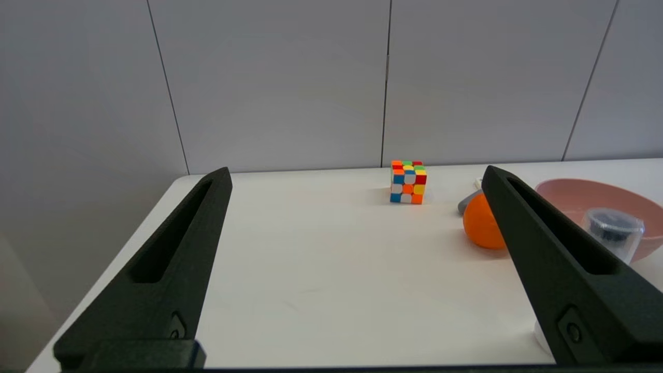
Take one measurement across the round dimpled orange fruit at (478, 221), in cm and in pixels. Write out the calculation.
True size ≈ 6.8 cm
Edge pixels: (470, 201), (489, 248)
Apparent size = √((489 - 470)² + (248 - 201)²) = 51 px
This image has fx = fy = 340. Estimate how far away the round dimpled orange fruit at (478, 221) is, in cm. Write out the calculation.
Distance from the camera = focal length × true size / apparent size = 340 × 6.8 / 51 = 45.3 cm
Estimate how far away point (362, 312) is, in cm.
37.6
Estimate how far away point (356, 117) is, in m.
0.653
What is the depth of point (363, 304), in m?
0.385
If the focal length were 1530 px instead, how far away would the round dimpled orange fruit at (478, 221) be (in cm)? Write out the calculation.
Distance from the camera = focal length × true size / apparent size = 1530 × 6.8 / 51 = 204.0 cm
